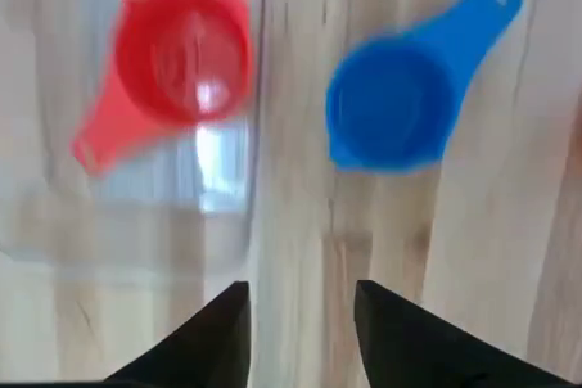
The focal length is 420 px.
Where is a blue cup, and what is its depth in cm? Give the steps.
Location: (401, 82)
Edges: (362, 44), (463, 97)
Size in the image = sqrt((463 - 362)^2 + (97 - 44)^2) = 114 px
Physical size: about 6.9 cm
Depth = focal length * physical size / size in the image = 420 * 6.9 / 114 = 25.4 cm
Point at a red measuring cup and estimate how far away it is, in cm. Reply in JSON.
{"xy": [180, 64], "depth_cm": 29.1}
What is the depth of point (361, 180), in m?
0.31
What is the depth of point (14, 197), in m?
0.34
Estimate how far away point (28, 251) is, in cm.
34.5
